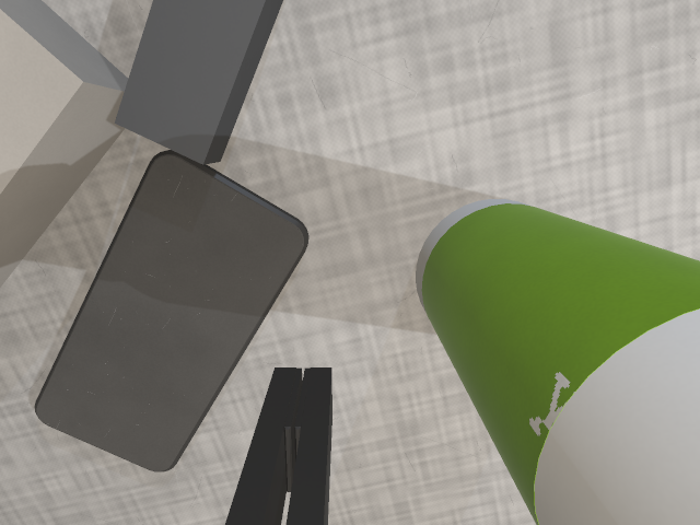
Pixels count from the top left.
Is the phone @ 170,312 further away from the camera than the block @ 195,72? yes
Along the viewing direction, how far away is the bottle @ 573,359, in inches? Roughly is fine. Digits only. 3
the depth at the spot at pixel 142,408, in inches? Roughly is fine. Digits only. 7
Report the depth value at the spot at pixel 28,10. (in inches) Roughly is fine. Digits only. 5
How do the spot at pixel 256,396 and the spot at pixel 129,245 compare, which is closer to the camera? spot at pixel 129,245
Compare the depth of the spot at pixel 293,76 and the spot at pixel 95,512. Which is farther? spot at pixel 95,512
